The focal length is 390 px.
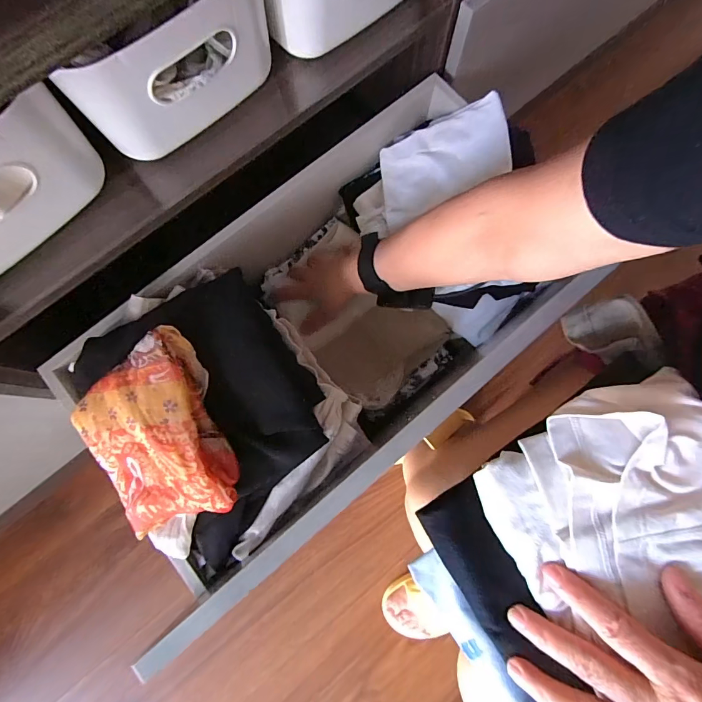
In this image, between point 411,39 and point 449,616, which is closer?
point 449,616

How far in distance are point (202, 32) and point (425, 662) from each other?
87.0cm

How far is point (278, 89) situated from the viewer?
0.41 m

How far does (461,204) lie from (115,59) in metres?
0.28

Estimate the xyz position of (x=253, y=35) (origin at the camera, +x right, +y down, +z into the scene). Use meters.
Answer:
(-0.086, -0.280, 0.347)

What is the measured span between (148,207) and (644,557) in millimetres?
508

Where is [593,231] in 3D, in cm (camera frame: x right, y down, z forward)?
(15.4, -7.6, 24.7)

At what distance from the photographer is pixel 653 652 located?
210 millimetres

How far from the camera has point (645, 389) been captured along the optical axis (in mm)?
253

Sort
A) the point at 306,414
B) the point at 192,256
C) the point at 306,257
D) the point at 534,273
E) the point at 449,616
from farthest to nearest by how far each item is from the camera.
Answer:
1. the point at 306,257
2. the point at 192,256
3. the point at 306,414
4. the point at 534,273
5. the point at 449,616

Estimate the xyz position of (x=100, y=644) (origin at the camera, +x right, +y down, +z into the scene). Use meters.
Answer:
(-0.412, 0.484, 0.643)

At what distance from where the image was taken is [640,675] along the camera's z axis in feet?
0.70

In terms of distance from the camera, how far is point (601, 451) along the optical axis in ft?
0.80

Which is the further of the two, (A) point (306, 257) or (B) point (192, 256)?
(A) point (306, 257)

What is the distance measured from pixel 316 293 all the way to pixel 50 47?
352 millimetres

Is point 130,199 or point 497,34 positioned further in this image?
point 497,34

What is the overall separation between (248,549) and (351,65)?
50.5 centimetres

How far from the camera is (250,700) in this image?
0.64m

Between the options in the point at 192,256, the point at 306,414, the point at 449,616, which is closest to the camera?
the point at 449,616

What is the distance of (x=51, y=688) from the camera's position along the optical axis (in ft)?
2.06

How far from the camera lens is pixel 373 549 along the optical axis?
691 mm

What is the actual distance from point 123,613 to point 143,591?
0.152 feet

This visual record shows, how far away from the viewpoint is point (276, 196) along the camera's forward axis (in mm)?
481
